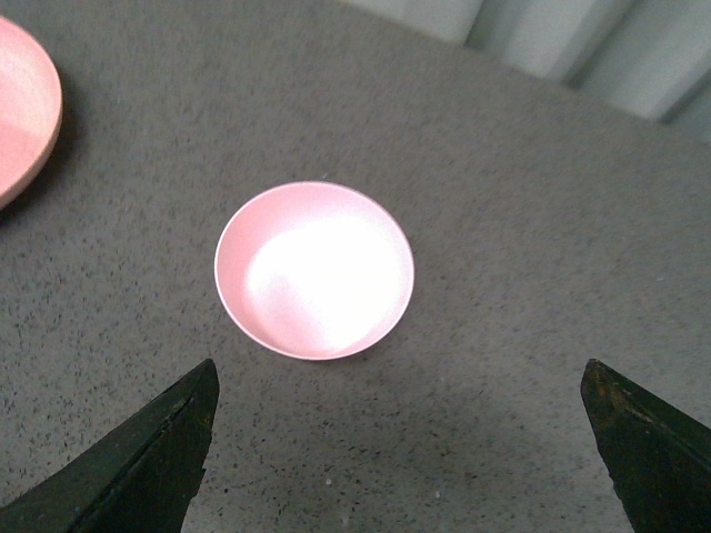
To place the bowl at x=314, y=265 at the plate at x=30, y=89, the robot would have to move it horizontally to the left in the image.
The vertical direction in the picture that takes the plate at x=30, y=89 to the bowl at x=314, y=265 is down.
